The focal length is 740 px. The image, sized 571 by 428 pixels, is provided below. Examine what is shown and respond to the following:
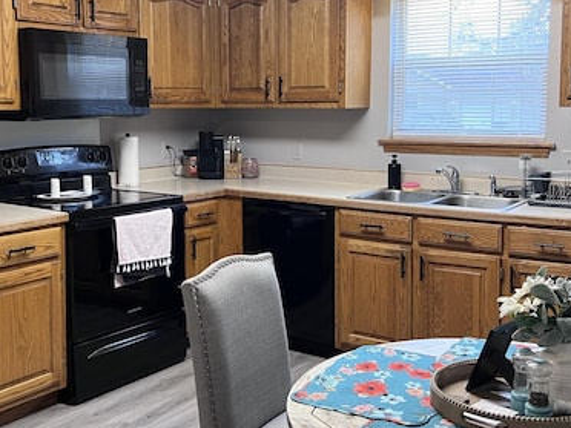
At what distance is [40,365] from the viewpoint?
3.28m

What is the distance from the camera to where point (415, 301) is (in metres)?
3.73

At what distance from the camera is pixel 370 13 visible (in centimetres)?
438

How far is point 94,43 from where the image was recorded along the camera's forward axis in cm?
374

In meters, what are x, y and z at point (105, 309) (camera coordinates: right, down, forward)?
(-0.86, 0.45, 3.53)

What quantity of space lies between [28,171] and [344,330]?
6.03 feet

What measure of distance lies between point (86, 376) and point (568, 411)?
2.45 metres

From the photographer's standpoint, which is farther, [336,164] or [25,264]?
[336,164]

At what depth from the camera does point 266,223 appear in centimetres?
414

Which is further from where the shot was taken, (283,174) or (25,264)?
(283,174)

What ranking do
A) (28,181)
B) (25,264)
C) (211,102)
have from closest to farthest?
(25,264) < (28,181) < (211,102)

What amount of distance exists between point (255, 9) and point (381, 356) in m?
3.00

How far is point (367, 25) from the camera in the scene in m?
4.37

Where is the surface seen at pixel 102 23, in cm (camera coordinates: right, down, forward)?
(-97, -100, 384)

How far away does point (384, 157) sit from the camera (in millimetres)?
4458

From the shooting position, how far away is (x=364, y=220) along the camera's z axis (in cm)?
381

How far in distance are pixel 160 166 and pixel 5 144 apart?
1.18m

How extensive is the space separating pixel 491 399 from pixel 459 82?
283cm

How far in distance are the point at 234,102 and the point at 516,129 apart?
66.9 inches

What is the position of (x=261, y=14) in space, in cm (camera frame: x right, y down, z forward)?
(-14, -121, 444)

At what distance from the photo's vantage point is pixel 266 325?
2.16 meters

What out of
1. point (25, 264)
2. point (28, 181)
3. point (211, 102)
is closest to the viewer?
point (25, 264)

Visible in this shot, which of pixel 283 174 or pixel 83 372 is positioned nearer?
pixel 83 372
